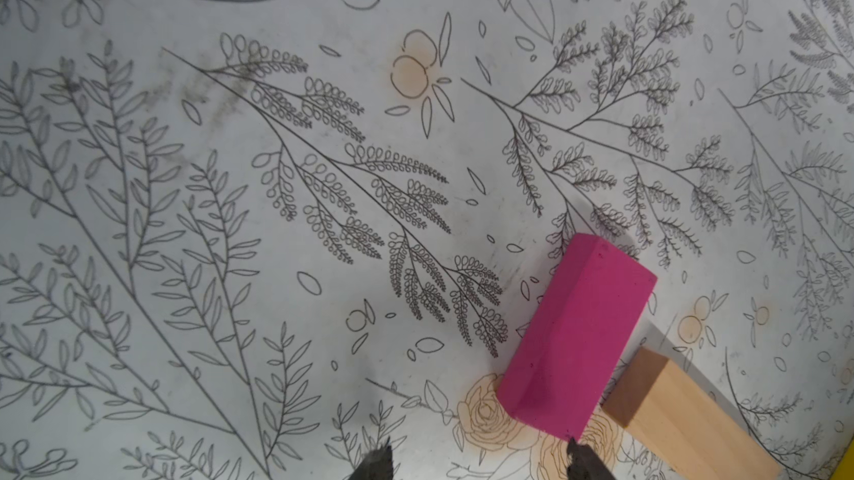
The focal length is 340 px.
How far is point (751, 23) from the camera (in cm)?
13.1
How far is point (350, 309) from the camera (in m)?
0.101
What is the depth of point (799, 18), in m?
0.138
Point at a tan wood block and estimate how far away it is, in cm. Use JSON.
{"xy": [657, 401], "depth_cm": 12.5}
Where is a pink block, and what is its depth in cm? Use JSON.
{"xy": [596, 297], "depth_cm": 11.0}
